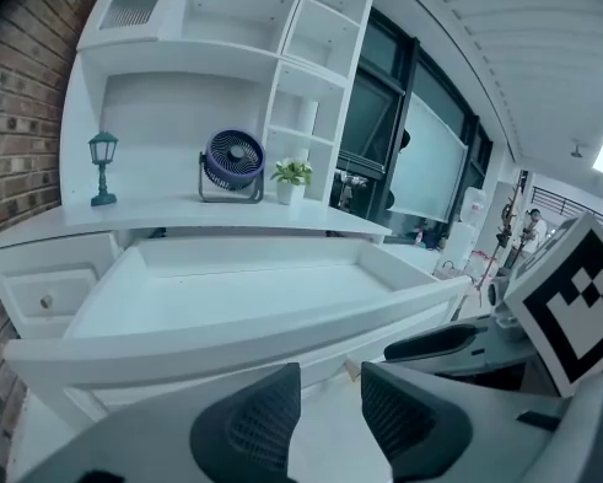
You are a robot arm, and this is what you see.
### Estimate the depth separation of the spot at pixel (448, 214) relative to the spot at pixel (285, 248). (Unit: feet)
6 ft

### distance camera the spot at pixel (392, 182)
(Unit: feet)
6 ft

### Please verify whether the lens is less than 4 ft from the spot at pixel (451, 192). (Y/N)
N

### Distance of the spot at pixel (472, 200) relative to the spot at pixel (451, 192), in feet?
2 ft

